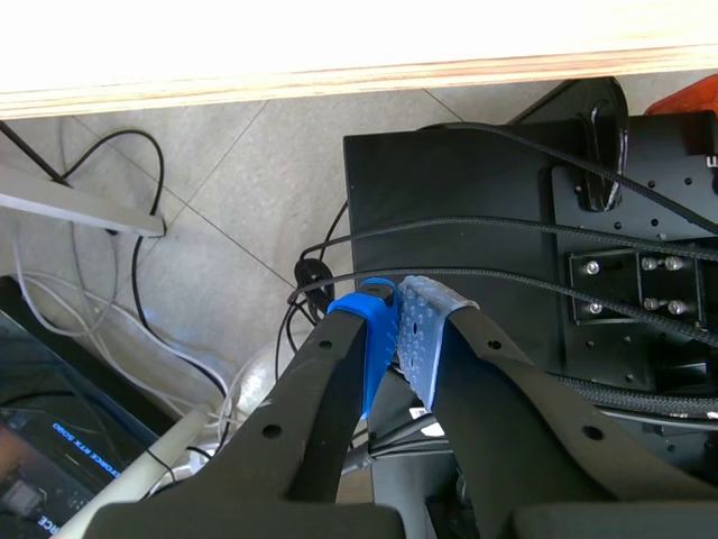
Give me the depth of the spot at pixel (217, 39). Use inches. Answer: about 4.3 inches
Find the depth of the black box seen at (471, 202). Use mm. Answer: about 348 millimetres
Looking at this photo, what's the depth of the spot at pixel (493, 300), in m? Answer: about 0.351 metres
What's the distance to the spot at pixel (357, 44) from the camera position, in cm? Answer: about 11.0 centimetres
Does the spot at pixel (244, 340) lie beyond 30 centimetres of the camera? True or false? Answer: true
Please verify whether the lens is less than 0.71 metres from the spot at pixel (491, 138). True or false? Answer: true
